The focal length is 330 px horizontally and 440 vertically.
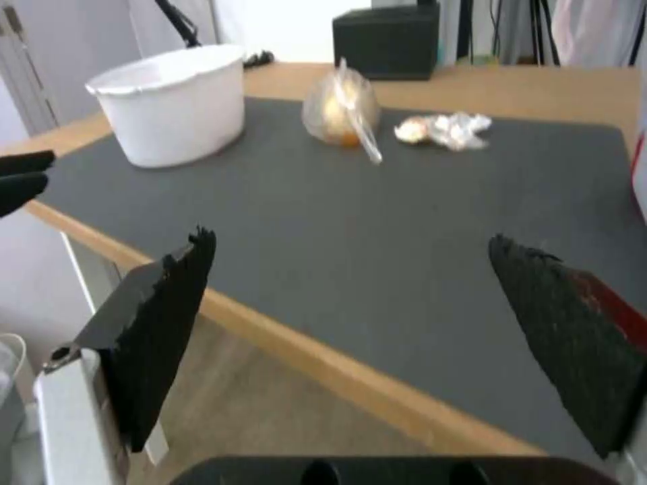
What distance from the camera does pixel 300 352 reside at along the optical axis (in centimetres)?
24.6

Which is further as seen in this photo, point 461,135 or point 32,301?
point 32,301

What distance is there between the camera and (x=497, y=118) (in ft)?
1.56

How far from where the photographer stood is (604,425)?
76 millimetres

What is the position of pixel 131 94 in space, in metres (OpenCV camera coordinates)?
(-0.246, -0.140, 0.412)

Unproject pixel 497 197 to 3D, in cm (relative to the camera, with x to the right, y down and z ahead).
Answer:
(17.9, -3.6, 34.1)

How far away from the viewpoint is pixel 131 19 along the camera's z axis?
1.20 metres

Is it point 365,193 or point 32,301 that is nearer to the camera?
point 365,193

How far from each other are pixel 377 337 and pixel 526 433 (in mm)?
97

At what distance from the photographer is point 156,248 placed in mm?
350

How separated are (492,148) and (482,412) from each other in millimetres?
299

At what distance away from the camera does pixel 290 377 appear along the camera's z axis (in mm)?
1171

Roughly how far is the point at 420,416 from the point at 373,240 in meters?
0.14

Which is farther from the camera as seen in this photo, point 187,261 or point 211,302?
point 211,302

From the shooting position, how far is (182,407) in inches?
44.20

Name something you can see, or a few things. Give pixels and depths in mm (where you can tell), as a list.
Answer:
- knotted clear bag (341, 110)
- crumpled white tissue (445, 128): 429 mm

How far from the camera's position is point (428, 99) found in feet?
1.88

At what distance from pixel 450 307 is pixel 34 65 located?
1.19 meters
